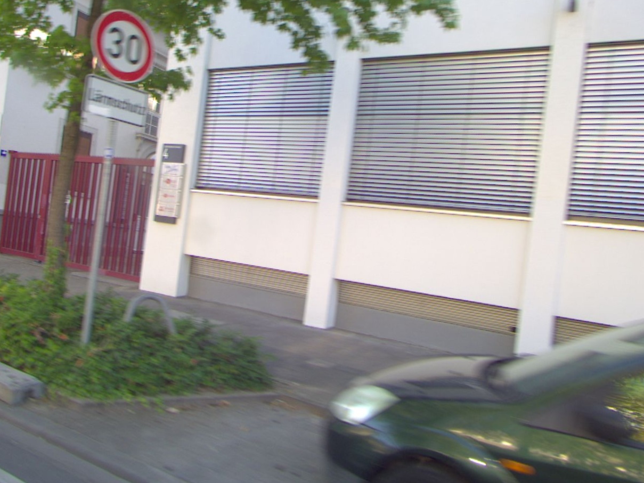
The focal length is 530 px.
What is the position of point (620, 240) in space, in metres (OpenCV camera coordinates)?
(3.73, -0.01, 7.10)

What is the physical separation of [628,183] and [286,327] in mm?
5083

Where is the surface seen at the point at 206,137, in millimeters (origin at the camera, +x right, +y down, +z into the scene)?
(-2253, -1947, 10041)

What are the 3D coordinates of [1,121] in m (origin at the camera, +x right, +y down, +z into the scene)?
(-8.27, -2.98, 12.72)

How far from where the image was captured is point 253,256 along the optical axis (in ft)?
30.7

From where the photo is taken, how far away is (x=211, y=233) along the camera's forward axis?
385 inches

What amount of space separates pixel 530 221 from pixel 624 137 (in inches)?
59.1

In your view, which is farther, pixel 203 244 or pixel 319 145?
pixel 203 244

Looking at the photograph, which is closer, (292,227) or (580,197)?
(580,197)

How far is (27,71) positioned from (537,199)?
21.8 ft

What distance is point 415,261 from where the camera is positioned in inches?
321

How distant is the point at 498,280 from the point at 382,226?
1854 mm

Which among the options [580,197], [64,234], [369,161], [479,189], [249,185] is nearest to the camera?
[64,234]

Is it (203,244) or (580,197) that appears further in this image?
(203,244)

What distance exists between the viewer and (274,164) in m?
9.34

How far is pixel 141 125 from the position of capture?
15.1ft

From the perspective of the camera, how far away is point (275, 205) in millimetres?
9226

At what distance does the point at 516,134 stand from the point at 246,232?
461 cm

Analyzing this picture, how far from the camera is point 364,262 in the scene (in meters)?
8.48

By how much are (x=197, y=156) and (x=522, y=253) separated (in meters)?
5.97

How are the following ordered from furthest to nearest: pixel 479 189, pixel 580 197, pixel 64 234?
pixel 479 189 > pixel 580 197 > pixel 64 234

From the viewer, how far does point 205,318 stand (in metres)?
8.27

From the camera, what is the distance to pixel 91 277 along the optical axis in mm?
11560
